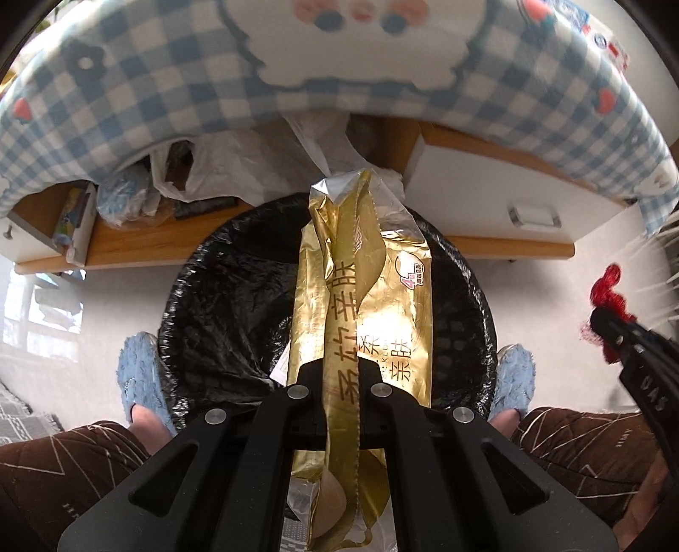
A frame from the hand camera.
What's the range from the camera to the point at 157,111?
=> 9.0 centimetres
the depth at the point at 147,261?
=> 29.5 centimetres
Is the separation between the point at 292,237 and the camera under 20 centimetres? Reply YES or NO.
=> NO
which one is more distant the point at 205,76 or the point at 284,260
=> the point at 284,260
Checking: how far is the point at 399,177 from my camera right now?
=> 20.1 centimetres
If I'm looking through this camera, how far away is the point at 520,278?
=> 50.4 centimetres
